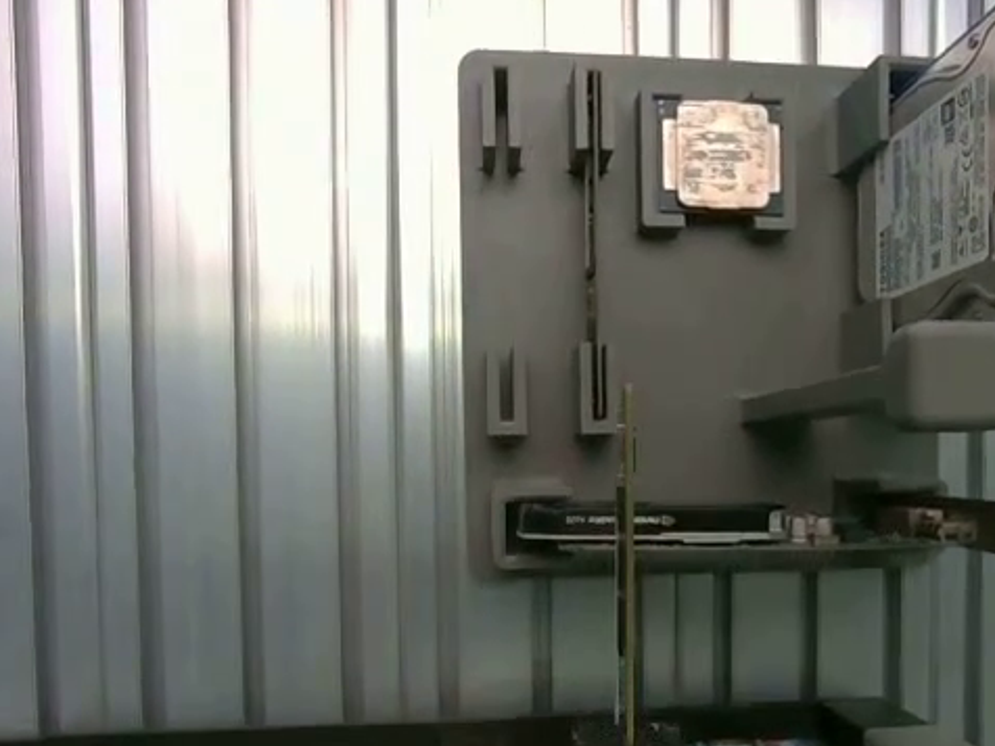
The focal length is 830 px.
width of the square silver processor chip at 720,145 = 5 cm
viewer distance to the hard drive at 993,191 = 26 cm
the square silver processor chip at 720,145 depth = 33 cm
